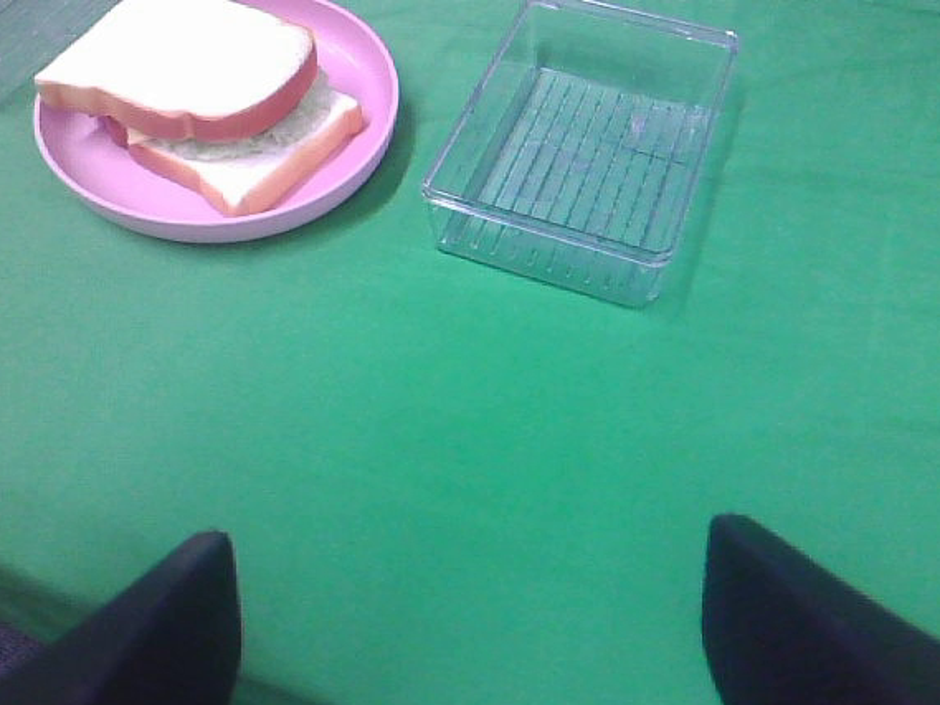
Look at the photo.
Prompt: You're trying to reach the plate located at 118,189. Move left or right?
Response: Looks like left.

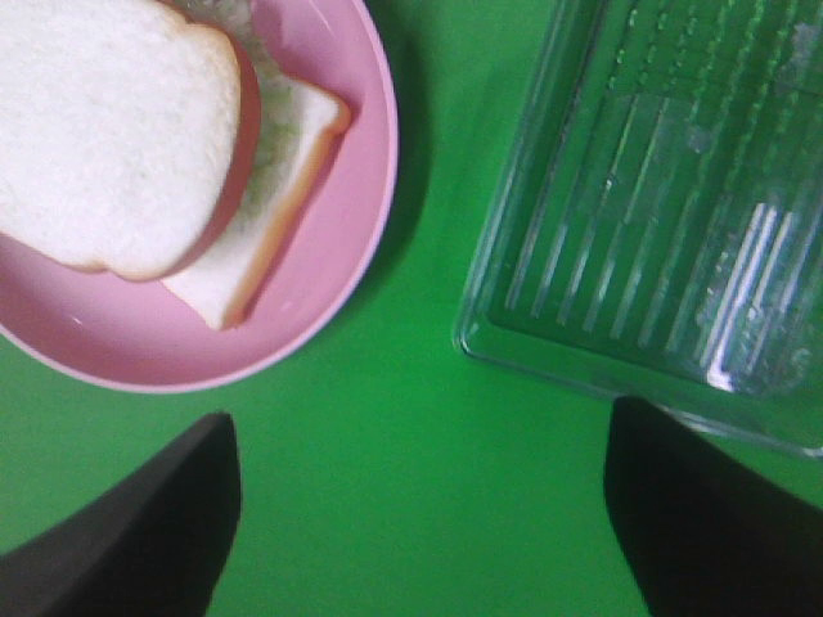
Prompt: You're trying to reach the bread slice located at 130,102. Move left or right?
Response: Looks like left.

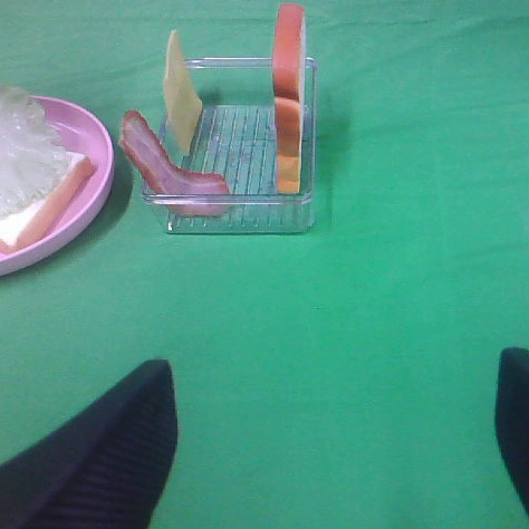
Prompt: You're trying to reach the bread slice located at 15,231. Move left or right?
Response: Looks like left.

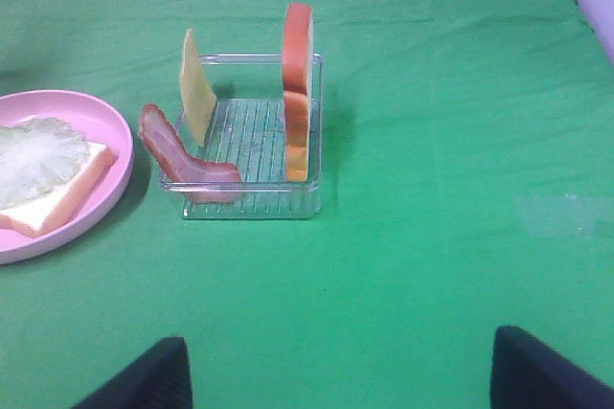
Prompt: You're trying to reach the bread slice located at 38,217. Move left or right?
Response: Looks like left.

